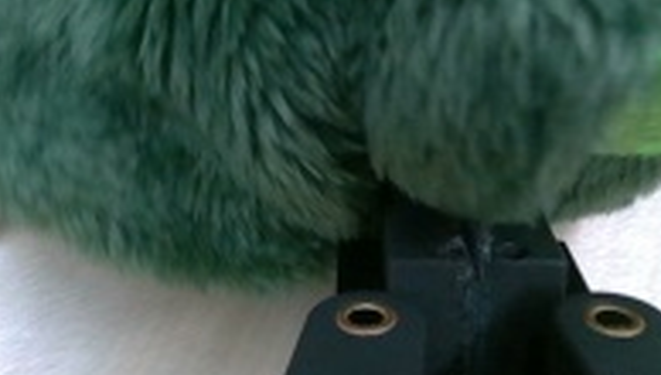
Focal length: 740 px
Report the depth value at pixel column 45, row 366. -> It's about 4.4 inches away.
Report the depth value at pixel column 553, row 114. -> It's about 2.7 inches away.
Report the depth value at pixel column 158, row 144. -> It's about 3.6 inches away.
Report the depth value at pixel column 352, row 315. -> It's about 2.9 inches away.
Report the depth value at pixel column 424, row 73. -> It's about 2.8 inches away.
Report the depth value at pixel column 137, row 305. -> It's about 4.5 inches away.
